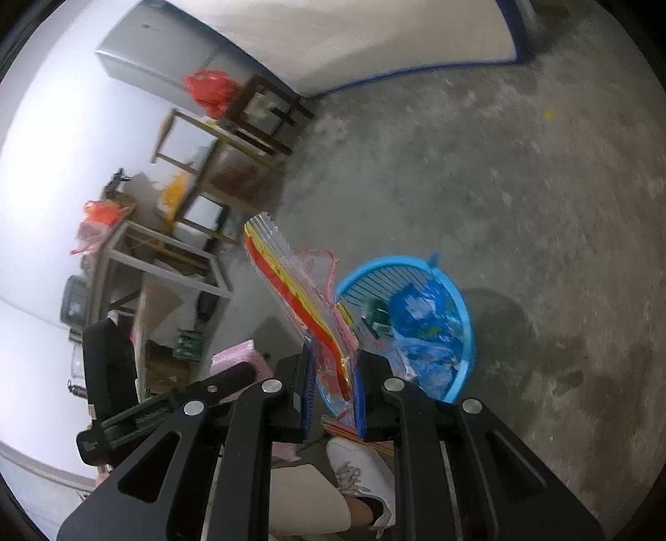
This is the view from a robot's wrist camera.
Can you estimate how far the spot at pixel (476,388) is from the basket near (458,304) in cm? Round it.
23 cm
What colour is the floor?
The floor is grey.
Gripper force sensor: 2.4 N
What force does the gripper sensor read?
The gripper force sensor reads 2.4 N.
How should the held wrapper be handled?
Keep a light but steady grip on it so the thin plastic doesn't slip or tear.
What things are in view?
Basket, plastic wrappers, gripper, shoe, wooden furniture, metal frame, plastic bags
